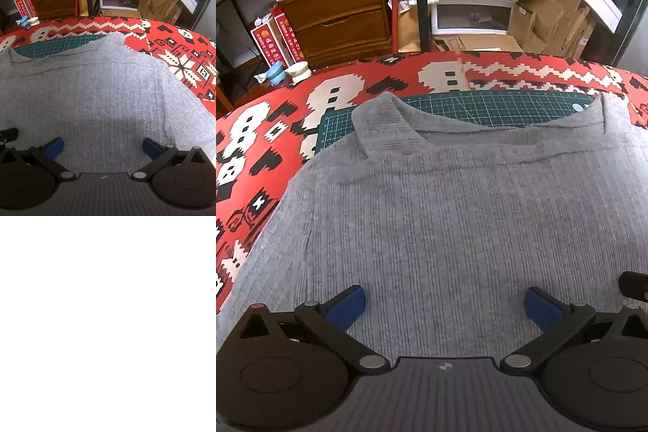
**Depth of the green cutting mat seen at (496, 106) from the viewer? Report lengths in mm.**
About 214 mm.

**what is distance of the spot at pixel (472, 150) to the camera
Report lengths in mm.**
It's about 180 mm away.

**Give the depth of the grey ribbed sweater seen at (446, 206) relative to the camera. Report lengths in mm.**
Roughly 166 mm from the viewpoint.

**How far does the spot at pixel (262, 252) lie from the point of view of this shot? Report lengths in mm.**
Roughly 169 mm from the viewpoint.

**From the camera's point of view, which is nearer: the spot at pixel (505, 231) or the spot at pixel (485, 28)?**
The spot at pixel (505, 231) is nearer the lens.

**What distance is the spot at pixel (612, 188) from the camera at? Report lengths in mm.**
163 mm, roughly.

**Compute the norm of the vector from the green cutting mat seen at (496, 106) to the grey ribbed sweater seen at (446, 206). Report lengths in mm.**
It comes to 121 mm.

